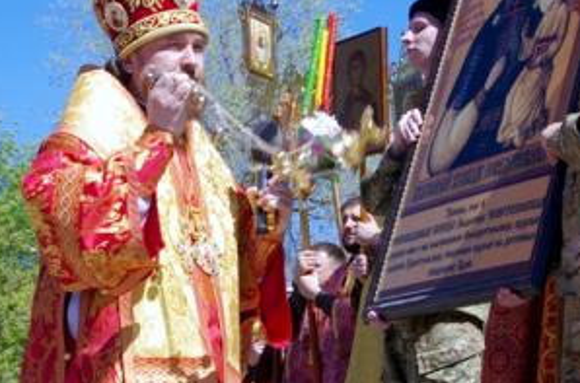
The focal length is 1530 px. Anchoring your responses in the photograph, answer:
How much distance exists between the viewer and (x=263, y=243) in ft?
15.8

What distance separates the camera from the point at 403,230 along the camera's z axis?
19.0 ft

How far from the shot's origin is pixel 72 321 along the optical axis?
432 cm

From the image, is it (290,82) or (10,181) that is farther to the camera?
(10,181)

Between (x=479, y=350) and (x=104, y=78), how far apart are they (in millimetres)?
2054

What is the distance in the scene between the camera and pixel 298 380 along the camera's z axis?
30.9 feet

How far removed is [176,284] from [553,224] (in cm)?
125

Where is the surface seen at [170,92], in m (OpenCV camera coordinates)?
(-0.33, -0.27, 4.24)

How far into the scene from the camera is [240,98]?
29.7 m

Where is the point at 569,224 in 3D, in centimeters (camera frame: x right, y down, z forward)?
(87, 10, 473)

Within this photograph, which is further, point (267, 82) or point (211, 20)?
point (211, 20)

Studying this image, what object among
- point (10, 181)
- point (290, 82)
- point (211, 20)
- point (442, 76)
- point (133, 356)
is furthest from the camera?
point (10, 181)

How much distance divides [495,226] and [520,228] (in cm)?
19

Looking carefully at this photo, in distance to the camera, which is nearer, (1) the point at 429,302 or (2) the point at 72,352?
(2) the point at 72,352

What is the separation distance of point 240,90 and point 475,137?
24573mm

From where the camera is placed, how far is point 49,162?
13.8 ft

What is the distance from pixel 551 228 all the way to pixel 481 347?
1.17 metres

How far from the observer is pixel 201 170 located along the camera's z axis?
4.71 metres

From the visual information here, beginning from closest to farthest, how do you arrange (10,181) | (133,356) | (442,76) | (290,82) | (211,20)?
(133,356), (290,82), (442,76), (211,20), (10,181)

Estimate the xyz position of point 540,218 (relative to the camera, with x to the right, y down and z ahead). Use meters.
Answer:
(0.79, 0.09, 4.81)

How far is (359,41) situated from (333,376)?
2.24 metres

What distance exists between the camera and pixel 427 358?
18.9ft

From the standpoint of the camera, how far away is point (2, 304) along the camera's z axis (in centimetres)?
3295
